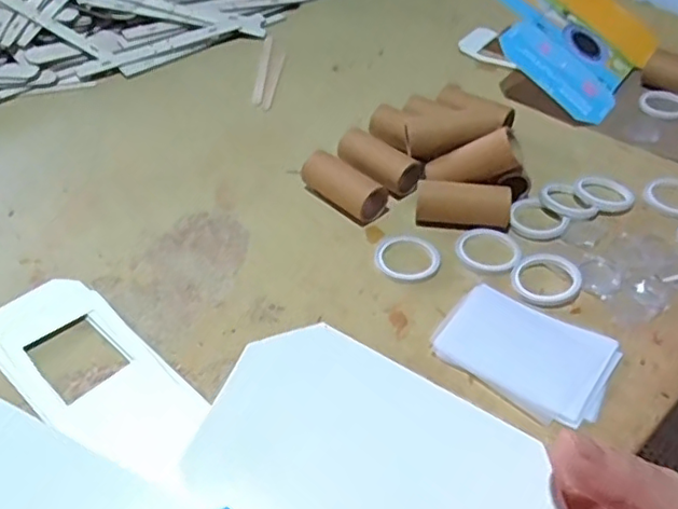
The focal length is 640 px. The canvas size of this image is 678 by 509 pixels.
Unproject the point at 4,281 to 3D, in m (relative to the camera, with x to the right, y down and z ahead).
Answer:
(-0.244, 0.020, 0.467)

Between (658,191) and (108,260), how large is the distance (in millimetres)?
451

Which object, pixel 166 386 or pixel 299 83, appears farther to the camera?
pixel 299 83

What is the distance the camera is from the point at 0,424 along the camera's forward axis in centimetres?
20.7

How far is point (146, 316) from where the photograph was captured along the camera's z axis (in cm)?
44.4

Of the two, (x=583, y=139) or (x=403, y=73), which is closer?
(x=583, y=139)

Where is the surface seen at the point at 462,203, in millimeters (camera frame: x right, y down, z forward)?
(97, -40, 502)

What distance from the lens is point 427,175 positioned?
0.527 m

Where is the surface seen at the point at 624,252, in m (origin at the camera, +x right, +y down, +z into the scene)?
(0.214, -0.001, 0.478)

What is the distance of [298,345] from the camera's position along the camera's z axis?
0.751 ft

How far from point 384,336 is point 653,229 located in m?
0.238

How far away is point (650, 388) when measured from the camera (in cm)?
39.7

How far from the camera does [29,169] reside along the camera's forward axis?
0.564 meters

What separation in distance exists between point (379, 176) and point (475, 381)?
0.209 m

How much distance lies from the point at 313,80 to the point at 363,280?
0.993 feet

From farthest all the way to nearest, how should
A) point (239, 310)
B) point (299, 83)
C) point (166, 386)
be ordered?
point (299, 83)
point (239, 310)
point (166, 386)

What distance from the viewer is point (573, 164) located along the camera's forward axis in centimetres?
59.5

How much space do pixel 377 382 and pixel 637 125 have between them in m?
0.511

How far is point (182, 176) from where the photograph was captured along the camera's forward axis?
1.837ft

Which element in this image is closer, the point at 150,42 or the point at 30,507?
the point at 30,507

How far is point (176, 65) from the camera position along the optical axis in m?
0.718

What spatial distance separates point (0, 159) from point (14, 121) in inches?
2.65

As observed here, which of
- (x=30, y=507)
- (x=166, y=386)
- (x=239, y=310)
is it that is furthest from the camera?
(x=239, y=310)
